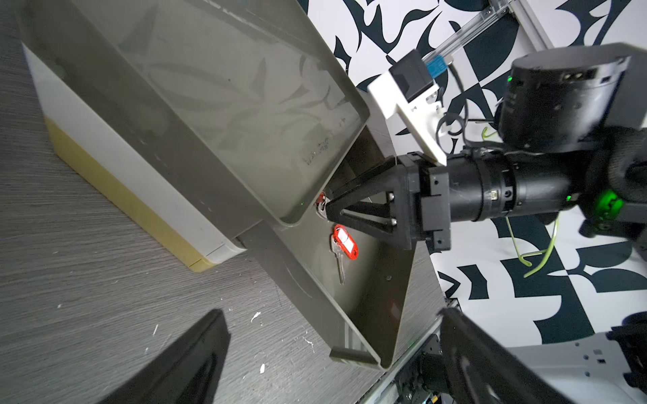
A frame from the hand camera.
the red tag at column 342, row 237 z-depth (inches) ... 11
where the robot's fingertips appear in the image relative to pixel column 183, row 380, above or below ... above
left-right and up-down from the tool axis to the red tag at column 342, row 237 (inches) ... right by 1, then down by 3
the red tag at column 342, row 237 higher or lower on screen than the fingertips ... higher
